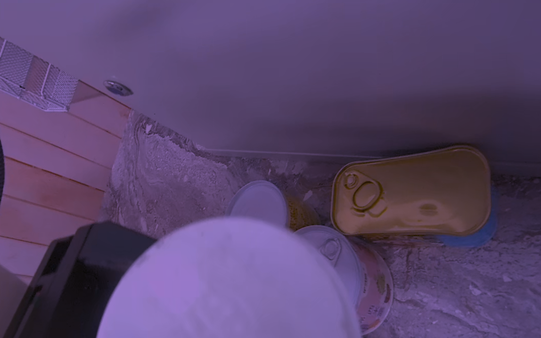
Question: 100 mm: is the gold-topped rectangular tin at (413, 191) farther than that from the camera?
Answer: yes

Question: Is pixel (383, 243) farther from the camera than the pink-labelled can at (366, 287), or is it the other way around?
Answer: pixel (383, 243)

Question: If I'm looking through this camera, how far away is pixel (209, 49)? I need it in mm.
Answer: 208 mm

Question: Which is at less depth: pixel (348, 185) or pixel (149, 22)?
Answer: pixel (149, 22)

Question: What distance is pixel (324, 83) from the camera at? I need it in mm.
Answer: 213 mm

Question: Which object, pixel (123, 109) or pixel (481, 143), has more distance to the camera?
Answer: pixel (123, 109)

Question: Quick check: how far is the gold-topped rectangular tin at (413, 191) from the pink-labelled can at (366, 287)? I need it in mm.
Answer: 69 mm

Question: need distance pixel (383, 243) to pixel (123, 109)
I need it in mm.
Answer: 651 mm

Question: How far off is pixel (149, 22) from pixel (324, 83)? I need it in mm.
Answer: 106 mm

